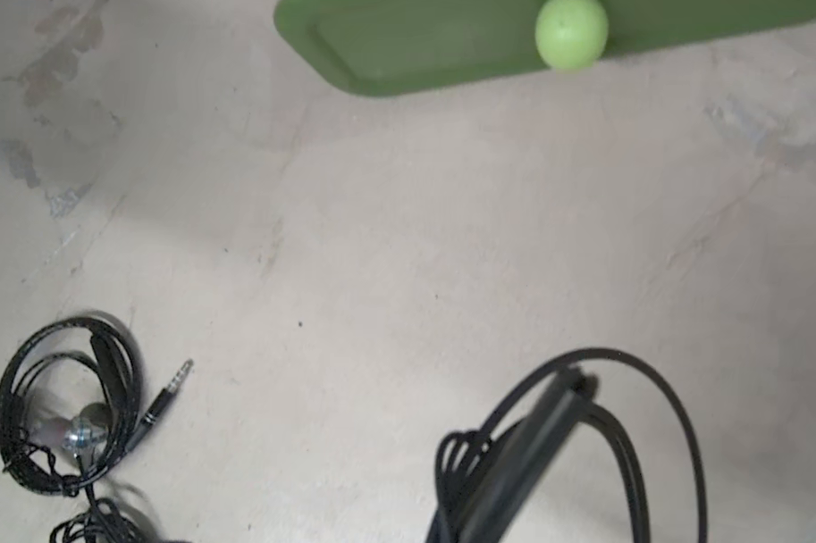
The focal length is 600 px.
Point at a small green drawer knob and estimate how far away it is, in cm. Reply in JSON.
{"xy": [573, 14], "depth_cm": 19.9}
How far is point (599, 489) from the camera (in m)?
0.217
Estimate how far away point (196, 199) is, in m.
0.283
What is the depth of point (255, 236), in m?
0.272
